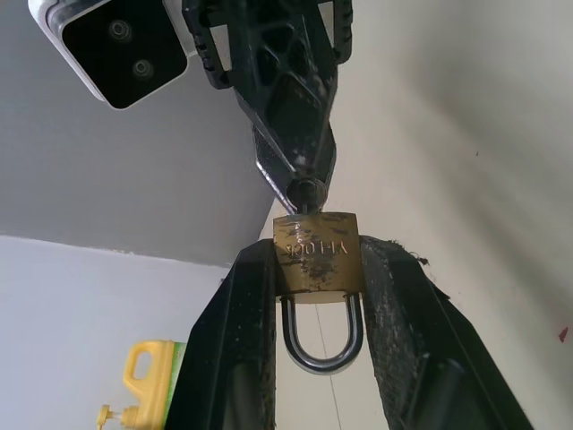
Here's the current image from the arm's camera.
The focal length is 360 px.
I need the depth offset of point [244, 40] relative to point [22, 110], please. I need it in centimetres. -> Roughly -45.4cm
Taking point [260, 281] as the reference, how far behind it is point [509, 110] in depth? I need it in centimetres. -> Roughly 12.2cm
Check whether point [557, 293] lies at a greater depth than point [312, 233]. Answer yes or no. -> Yes
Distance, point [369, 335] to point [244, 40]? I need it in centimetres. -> Roughly 8.1cm
